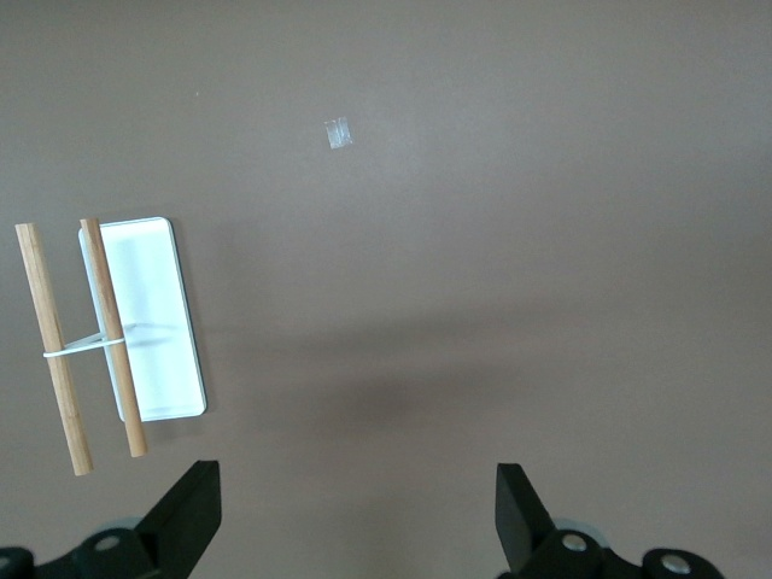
1. Along the gripper's forward direction, how far do the fingertips have left to the sticks at (53, 346)? Tell me briefly.
Around 0.257 metres to go.
2. Please report the left/right offset of the sticks at (53, 346) from the gripper. Tell me briefly.
About 0.296 metres to the left.
